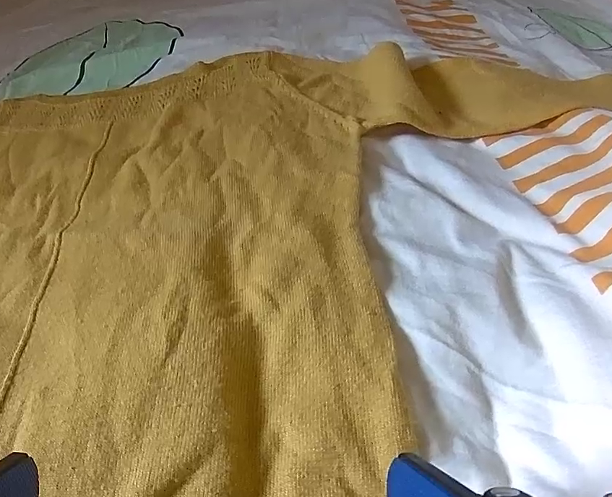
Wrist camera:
**Which is closer to the camera if you compare the point at column 286, row 128 and the point at column 584, row 485?**
point at column 584, row 485

**Can you tell how far the point at column 356, row 433 is from the camera (cm)?**
19.5

**How far from the camera would you say the point at column 13, row 488 is (cm)?**
9.5

**Taking the point at column 436, row 395 as the closer one, how much farther is the point at column 540, row 104 (cm)?**
17.2

**What's the distance from my viewpoint to the point at column 68, row 267 (cm)?**
27.3

**Find the real distance, not the image one, between the point at column 540, row 104 and the point at column 584, row 485. [cm]**
30.2

